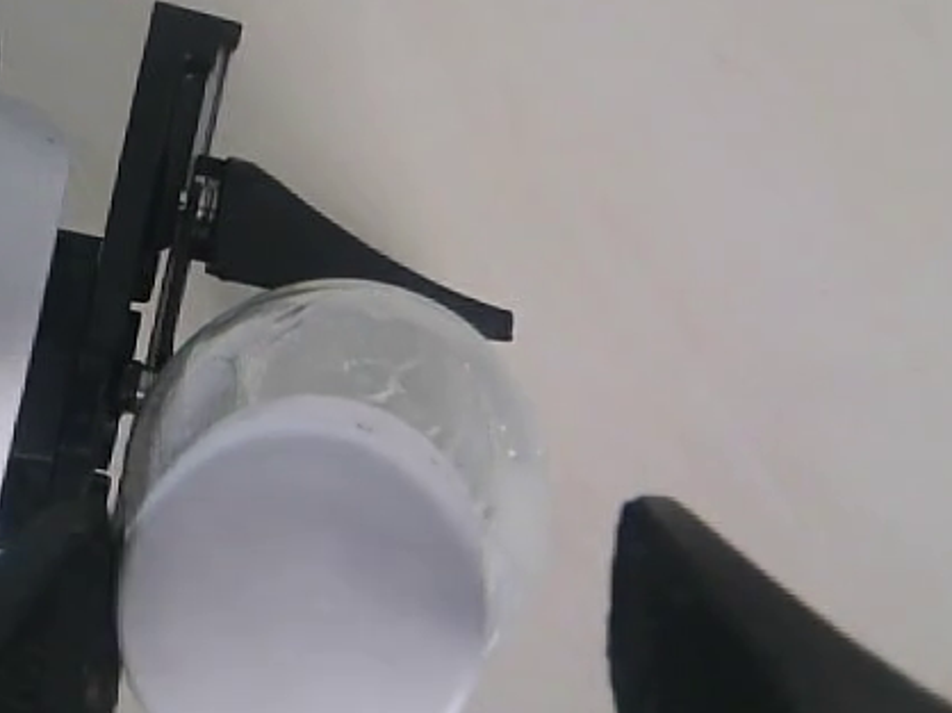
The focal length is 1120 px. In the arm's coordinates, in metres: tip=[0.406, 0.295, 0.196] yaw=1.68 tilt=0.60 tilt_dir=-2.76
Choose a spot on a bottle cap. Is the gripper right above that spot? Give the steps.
Bottle cap: at (304, 600)
Going straight down, the gripper lands at: (371, 584)
Error right in the picture ≈ -0.006 m
Error up in the picture ≈ -0.001 m
Picture right, in the arm's axes = (cos(yaw), sin(yaw)) = (cos(1.68), sin(1.68)) = (-0.109, 0.994)
Picture up, in the arm's axes = (-sin(yaw), cos(yaw)) = (-0.994, -0.109)
Move = error right × picture right + error up × picture up = -0.006 × (-0.109, 0.994) + (-0.001) × (-0.994, -0.109) = (0.002, -0.006) m
Target = tip + move = (0.406, 0.295) + (0.002, -0.006) = (0.408, 0.289) m
Distance to move = √(0.002² + (-0.006)²) = 0.006 m
Lined up (within 0.02 m)? 0.006 < 0.02, so yes
